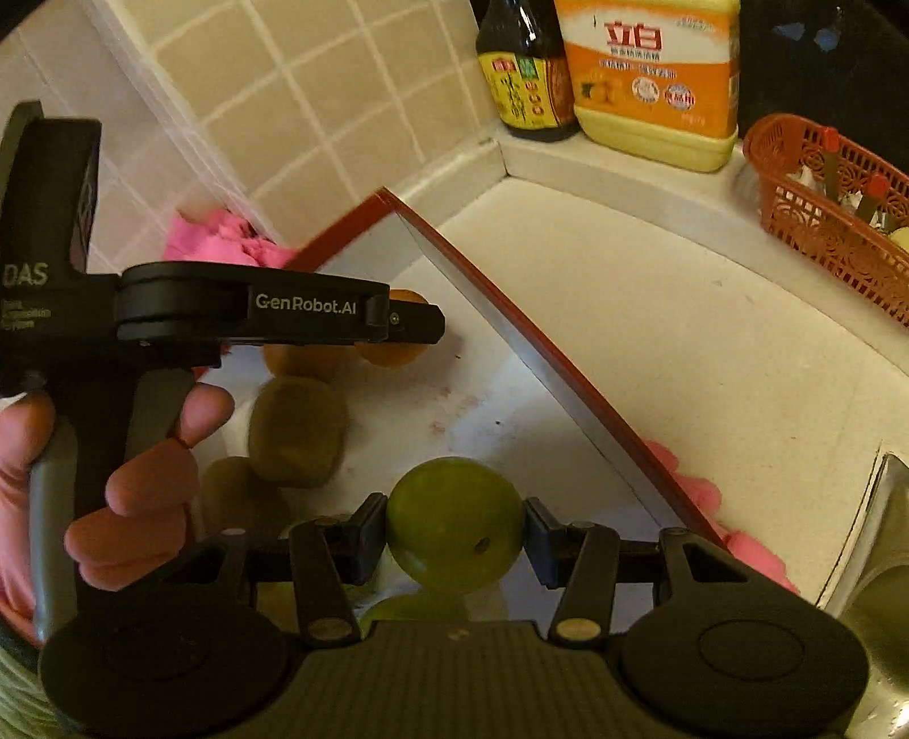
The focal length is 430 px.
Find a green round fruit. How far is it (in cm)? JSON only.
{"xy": [454, 525], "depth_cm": 11.5}
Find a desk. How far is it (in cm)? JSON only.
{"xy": [653, 318], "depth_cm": 28.0}
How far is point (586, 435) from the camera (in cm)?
20.1
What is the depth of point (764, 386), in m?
0.231
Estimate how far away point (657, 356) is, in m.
0.265
